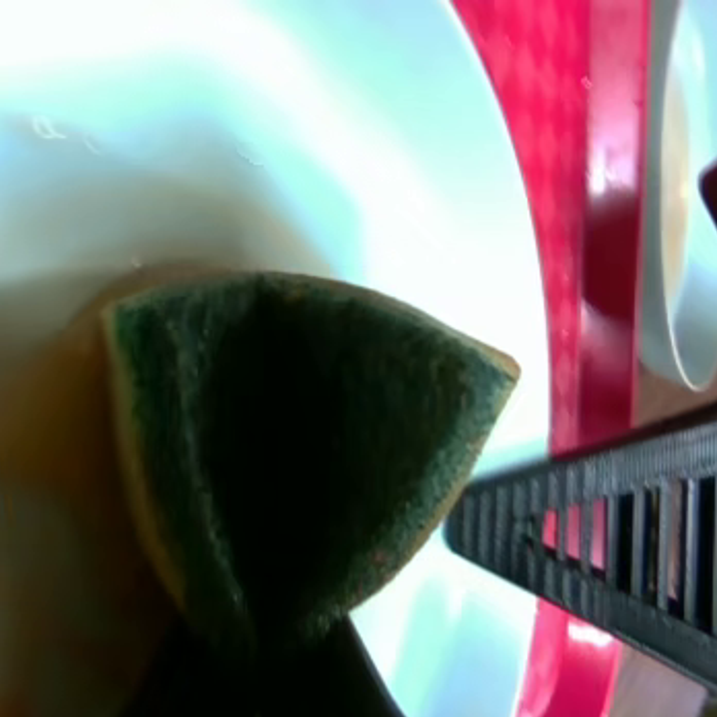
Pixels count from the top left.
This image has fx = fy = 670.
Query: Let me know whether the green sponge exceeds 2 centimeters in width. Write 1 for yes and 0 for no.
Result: 1
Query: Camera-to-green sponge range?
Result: Roughly 8.0 centimeters.
